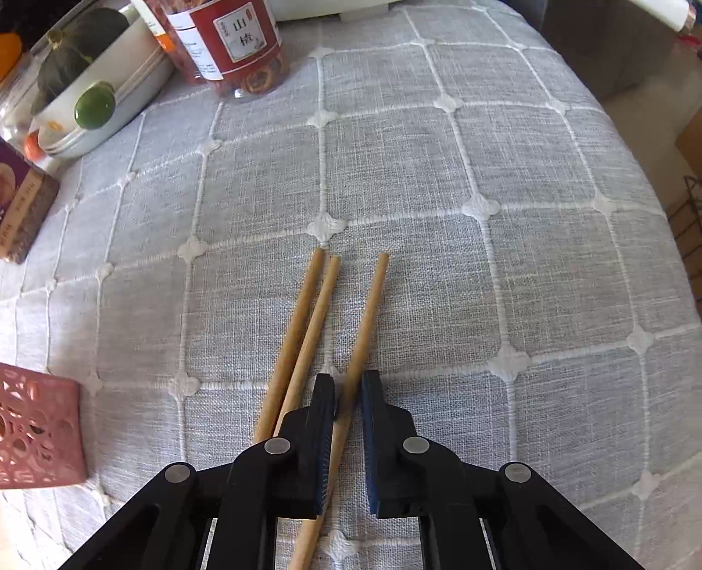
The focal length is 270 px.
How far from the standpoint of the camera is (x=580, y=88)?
147 millimetres

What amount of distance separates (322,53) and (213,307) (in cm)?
18.8

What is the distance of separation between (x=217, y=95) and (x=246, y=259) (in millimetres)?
141

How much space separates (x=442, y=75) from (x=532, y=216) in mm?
110

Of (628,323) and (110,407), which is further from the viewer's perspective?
(110,407)

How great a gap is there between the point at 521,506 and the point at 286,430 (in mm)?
68

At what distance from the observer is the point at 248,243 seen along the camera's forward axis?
14.9 centimetres

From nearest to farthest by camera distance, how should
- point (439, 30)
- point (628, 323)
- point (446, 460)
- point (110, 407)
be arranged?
1. point (446, 460)
2. point (628, 323)
3. point (110, 407)
4. point (439, 30)

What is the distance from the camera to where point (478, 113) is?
5.96 inches

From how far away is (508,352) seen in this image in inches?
4.62

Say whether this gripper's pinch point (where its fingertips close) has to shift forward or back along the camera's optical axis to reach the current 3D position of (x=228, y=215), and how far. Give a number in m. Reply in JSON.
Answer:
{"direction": "forward", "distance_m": 0.027}

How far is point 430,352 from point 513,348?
0.113 feet

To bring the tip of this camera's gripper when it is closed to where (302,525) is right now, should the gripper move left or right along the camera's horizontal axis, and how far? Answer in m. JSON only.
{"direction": "left", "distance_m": 0.022}

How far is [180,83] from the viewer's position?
0.662ft

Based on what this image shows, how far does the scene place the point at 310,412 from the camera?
95 mm

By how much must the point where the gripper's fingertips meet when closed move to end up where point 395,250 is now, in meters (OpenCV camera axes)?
(0.017, -0.056, 0.009)

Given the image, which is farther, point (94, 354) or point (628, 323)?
point (94, 354)

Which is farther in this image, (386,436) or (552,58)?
(552,58)

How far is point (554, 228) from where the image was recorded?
0.421ft

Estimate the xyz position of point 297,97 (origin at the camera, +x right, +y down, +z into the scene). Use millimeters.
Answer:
(-35, -123, 173)

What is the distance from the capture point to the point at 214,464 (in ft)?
0.400

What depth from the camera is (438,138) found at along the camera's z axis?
0.150 metres

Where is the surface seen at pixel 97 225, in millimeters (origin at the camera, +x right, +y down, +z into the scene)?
(-183, -50, 174)

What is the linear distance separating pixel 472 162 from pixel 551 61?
0.138 meters

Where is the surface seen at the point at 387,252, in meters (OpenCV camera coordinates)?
(0.015, -0.018, 0.138)

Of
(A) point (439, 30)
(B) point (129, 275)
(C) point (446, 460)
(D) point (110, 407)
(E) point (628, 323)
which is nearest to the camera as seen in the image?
(C) point (446, 460)

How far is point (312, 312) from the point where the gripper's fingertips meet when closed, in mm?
35
